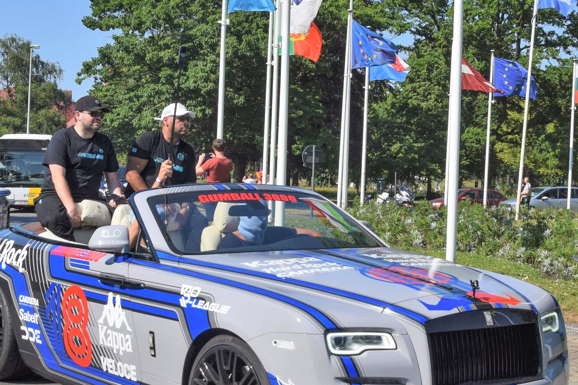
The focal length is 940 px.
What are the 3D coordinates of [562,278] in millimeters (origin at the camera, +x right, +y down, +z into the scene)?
(3940, 1247, 13631)

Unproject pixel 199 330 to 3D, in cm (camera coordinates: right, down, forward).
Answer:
(-47, 73, 492)

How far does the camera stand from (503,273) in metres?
14.4

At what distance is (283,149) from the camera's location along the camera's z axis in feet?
60.0

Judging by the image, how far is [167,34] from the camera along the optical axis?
152ft

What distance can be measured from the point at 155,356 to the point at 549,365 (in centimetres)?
214

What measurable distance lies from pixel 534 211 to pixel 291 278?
1474cm

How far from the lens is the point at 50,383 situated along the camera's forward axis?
7069 millimetres

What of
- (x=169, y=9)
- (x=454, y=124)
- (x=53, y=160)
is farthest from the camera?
(x=169, y=9)

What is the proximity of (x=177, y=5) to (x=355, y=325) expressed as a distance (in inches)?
1769

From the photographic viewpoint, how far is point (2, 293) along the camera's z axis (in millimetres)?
6792

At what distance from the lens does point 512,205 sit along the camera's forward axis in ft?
135

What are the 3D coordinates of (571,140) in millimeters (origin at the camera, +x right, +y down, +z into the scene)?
(12101, -2225, 40632)

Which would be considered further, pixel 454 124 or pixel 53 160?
pixel 454 124

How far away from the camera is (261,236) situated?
19.2 feet

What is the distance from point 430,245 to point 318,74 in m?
32.2

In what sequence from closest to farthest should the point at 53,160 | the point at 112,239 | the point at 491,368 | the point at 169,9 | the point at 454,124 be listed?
the point at 491,368 < the point at 112,239 < the point at 53,160 < the point at 454,124 < the point at 169,9

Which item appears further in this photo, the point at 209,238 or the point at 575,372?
the point at 575,372

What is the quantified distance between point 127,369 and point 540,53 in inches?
2098

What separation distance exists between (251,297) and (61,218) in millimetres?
2828

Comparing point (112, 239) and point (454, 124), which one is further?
point (454, 124)

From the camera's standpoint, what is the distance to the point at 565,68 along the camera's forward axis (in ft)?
179

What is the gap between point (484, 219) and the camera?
17791 mm
